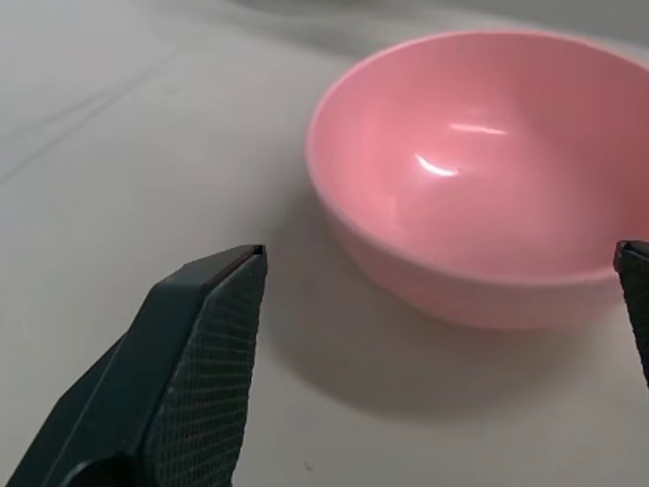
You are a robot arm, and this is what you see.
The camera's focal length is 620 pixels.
| farther from viewpoint the surface at (231, 322) vs the surface at (480, 73) | the surface at (480, 73) |
| camera depth of the surface at (550, 432) | 7.0 inches |
| the surface at (495, 385) depth (from camera) | 7.6 inches |
| the surface at (74, 393) depth value | 2.6 inches |
| depth of the surface at (640, 68) | 8.5 inches |
| depth of the surface at (318, 391) | 7.9 inches |
